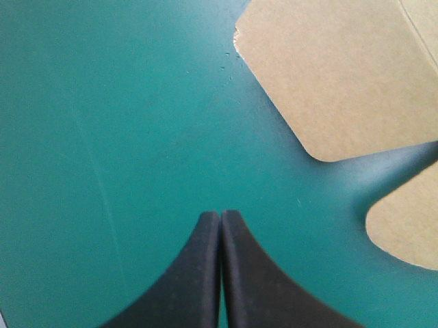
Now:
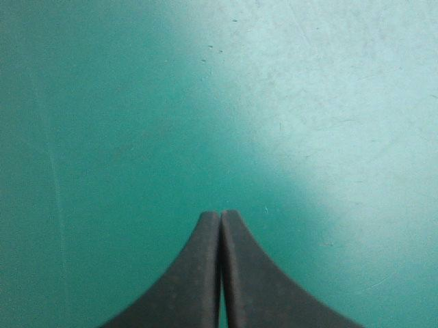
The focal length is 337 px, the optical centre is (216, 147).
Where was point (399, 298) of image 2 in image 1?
[432, 272]
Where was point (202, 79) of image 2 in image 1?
[224, 85]
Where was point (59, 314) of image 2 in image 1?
[122, 308]
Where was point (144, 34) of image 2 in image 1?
[165, 48]
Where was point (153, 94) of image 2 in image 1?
[180, 104]
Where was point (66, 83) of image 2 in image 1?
[99, 102]
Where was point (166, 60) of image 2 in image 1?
[188, 70]
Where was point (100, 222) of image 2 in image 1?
[147, 225]
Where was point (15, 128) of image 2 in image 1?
[60, 148]
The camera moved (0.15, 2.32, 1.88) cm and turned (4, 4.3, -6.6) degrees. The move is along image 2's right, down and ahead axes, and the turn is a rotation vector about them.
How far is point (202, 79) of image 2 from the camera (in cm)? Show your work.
In image 1: (224, 85)
Lens distortion: small
Without the rotation = (224, 85) rotated by (-4, -4.3, 6.6) degrees = (204, 109)
Parallax in y = 109 - 79 = 30 px
Pixels from centre = 109 - 147 = -38 px
Depth = (focal length * move down - pixels from centre * move ahead) / parallax = (337 * 2.32 - (-38) * 1.88) / 30 = (781.84 - (-71.44)) / 30 = 853.28 / 30 = 28.4 cm
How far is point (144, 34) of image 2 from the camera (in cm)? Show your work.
In image 1: (165, 48)
Lens distortion: small
Without the rotation = (165, 48) rotated by (-4, -4.3, 6.6) degrees = (150, 65)
Parallax in y = 65 - 34 = 31 px
Pixels from centre = 65 - 147 = -82 px
Depth = (focal length * move down - pixels from centre * move ahead) / parallax = (337 * 2.32 - (-82) * 1.88) / 31 = (781.84 - (-154.16)) / 31 = 936 / 31 = 30.2 cm
